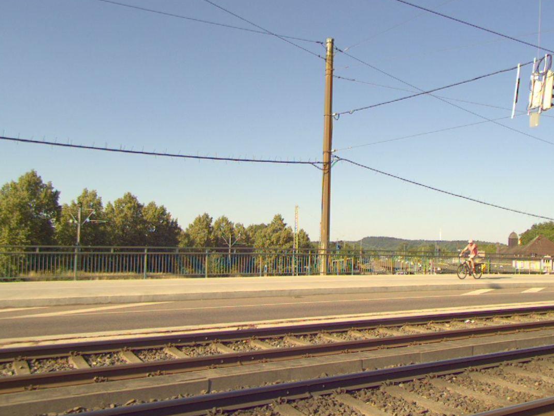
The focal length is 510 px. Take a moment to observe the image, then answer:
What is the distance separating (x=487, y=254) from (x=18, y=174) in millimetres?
51146

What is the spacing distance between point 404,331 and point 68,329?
248 inches

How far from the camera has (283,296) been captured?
1611 centimetres

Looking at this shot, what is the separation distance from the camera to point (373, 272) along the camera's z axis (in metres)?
24.3

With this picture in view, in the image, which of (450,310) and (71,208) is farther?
(71,208)

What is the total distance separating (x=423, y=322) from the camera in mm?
9883

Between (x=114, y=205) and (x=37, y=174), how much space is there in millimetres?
15873

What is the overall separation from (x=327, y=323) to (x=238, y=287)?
8284 millimetres

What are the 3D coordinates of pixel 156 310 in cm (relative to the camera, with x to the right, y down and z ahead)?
(-297, 243, 1240)

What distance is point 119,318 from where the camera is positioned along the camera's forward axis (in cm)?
1111

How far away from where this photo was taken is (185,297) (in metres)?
15.8

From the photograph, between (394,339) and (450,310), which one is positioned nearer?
(394,339)

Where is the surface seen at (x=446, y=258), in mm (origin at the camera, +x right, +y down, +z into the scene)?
(9590, 2730, 28790)

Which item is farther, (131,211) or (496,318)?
(131,211)

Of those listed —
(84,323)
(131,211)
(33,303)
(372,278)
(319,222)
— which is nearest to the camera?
(84,323)

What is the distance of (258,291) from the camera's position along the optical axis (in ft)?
56.5

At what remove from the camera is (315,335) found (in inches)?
325

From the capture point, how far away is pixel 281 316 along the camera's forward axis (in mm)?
11377

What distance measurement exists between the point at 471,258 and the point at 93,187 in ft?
183

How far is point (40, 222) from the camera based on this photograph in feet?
190

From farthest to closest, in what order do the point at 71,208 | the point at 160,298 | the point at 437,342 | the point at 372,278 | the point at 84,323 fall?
the point at 71,208 > the point at 372,278 > the point at 160,298 > the point at 84,323 > the point at 437,342

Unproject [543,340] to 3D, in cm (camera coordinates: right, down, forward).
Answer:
(424, 202, 804)

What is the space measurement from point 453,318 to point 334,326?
286 centimetres
